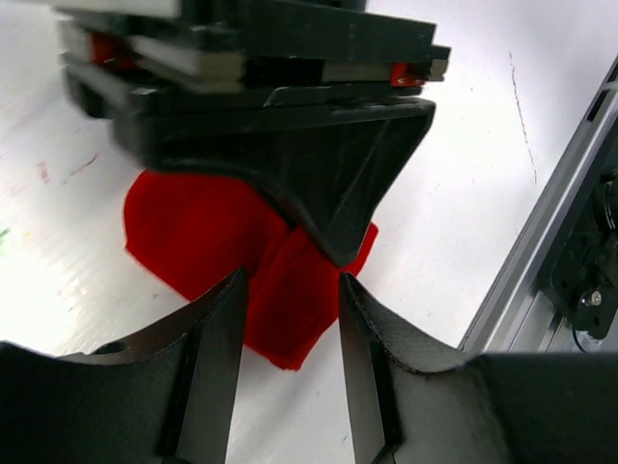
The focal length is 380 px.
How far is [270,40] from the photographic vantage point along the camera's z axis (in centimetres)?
7.3

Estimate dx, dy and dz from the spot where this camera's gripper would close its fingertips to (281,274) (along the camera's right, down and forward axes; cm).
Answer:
(-0.6, 0.1, 2.6)

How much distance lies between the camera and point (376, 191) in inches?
5.95

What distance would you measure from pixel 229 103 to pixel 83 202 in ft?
0.388

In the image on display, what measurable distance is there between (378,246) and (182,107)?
6.33 inches

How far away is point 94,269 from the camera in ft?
0.529

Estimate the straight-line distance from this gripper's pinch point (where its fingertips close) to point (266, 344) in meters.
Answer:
0.042

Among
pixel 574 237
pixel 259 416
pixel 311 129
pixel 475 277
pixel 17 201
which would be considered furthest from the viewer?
pixel 574 237

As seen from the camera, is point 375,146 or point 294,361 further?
point 294,361

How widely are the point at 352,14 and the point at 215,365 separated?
91 mm

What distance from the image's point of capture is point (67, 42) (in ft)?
0.318

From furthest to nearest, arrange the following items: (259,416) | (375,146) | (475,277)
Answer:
(475,277)
(259,416)
(375,146)

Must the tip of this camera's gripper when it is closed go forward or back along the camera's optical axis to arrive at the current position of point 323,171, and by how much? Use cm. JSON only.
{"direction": "back", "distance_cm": 3.1}

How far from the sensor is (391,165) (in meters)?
0.143

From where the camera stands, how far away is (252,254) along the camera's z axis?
0.598 feet

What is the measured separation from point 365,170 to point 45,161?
0.441 ft

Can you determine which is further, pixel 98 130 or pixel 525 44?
pixel 525 44

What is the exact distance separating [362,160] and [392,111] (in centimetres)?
2.1

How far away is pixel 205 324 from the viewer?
0.090 meters

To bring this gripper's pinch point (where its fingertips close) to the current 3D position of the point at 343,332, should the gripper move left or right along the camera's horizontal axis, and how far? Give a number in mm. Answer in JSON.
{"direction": "right", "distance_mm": 18}

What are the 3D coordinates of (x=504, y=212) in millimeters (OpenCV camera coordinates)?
(136, -15, 259)

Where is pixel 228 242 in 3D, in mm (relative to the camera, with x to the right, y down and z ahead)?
(-37, 4, 179)

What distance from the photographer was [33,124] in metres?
0.159

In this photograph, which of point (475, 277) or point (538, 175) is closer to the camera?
point (475, 277)

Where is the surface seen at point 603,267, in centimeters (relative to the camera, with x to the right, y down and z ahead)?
(21.4, 2.4, 27.0)

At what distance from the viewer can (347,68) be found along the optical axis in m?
0.097

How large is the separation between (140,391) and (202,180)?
13.2 cm
